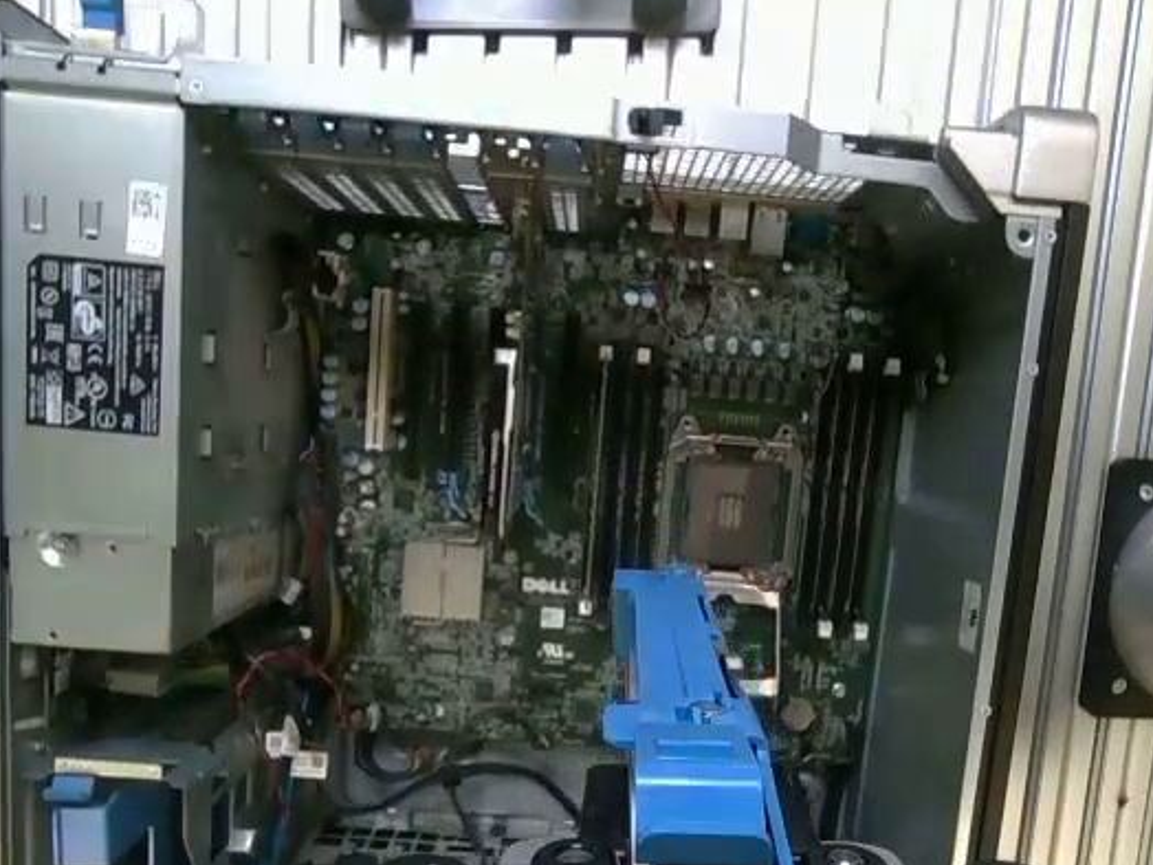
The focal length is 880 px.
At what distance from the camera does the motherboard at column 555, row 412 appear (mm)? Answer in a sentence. The motherboard at column 555, row 412 has a depth from the camera of 487 millimetres.
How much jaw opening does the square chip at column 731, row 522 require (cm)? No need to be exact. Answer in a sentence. The estimated width of the square chip at column 731, row 522 is 5 centimetres.
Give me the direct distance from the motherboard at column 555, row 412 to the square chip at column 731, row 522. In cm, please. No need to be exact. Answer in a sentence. As the crow flies, the motherboard at column 555, row 412 to the square chip at column 731, row 522 is 12 centimetres.
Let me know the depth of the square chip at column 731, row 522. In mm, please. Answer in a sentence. The square chip at column 731, row 522 sits 497 millimetres from the camera.
